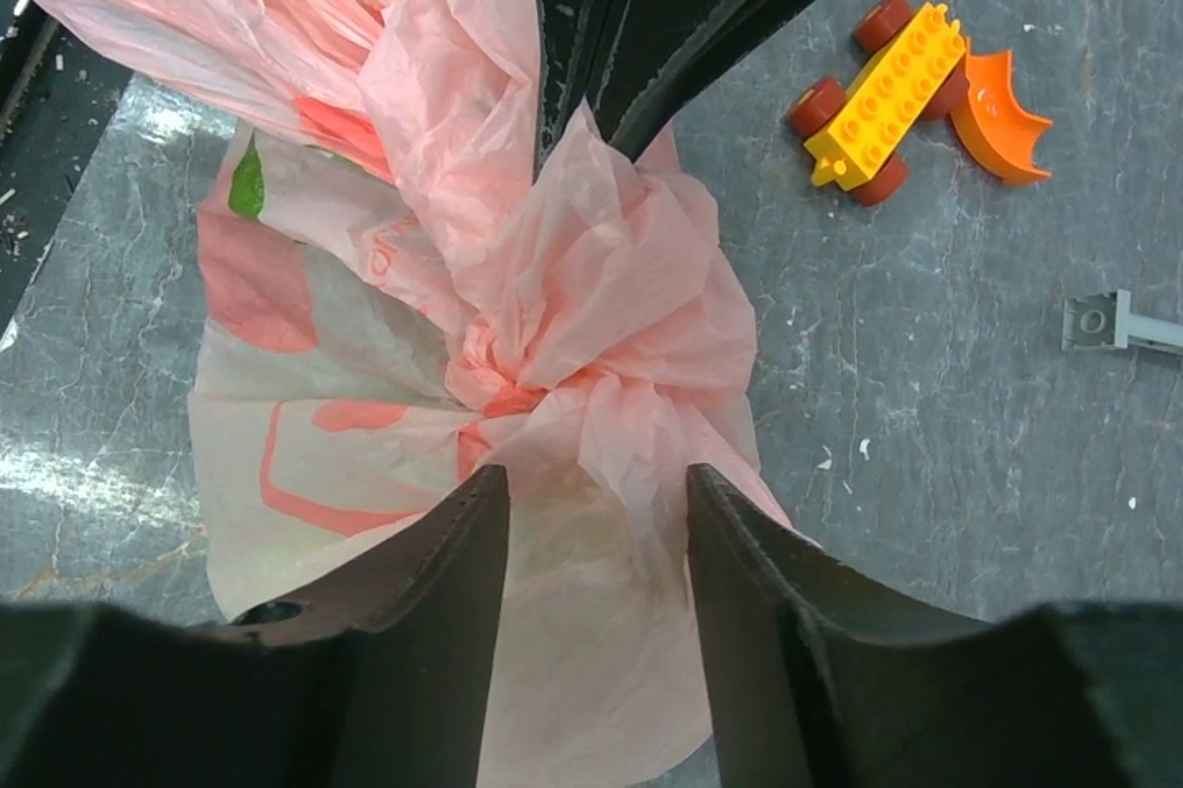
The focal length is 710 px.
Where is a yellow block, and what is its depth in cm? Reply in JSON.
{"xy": [904, 74], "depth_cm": 33.5}
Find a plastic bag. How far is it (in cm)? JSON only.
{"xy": [469, 319], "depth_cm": 16.2}
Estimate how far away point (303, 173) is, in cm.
19.0
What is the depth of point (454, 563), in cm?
9.3
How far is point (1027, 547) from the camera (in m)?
0.394
